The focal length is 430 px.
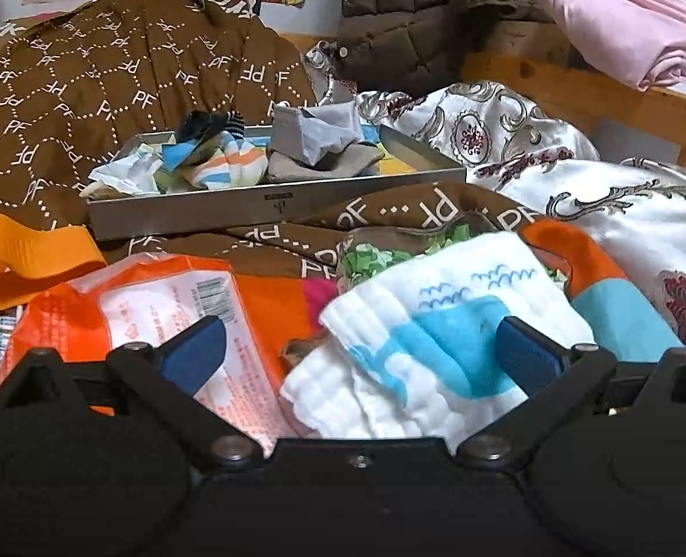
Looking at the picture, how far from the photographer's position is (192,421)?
6.7 centimetres

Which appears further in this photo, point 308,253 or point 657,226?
point 308,253

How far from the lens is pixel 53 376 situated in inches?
2.82

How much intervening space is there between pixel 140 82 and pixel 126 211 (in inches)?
14.77

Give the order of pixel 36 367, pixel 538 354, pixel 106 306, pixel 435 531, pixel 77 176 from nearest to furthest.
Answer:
pixel 435 531
pixel 36 367
pixel 538 354
pixel 106 306
pixel 77 176

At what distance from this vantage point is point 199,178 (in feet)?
1.174

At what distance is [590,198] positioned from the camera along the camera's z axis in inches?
11.34

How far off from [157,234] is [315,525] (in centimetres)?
31.8

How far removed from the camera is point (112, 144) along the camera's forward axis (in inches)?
19.85

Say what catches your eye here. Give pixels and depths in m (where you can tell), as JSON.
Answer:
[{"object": "wooden bed rail", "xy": [656, 113]}, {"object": "white floral satin cover", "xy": [685, 240], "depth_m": 0.212}, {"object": "metal tray", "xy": [273, 208], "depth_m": 0.339}, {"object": "pink blanket", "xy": [633, 20], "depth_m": 0.399}, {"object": "striped sock", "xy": [218, 162]}, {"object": "green-patterned cloth", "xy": [366, 255]}]

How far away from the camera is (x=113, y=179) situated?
35.8 cm

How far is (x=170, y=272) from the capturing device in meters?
0.208

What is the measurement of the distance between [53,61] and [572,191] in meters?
0.754

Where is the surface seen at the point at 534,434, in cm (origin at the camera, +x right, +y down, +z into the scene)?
(3.0, 2.6, 6.1)

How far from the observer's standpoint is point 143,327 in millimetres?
183

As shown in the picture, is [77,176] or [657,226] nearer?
[657,226]

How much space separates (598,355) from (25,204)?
0.480 metres

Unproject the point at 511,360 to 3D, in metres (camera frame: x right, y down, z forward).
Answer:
(0.050, 0.025, 0.121)
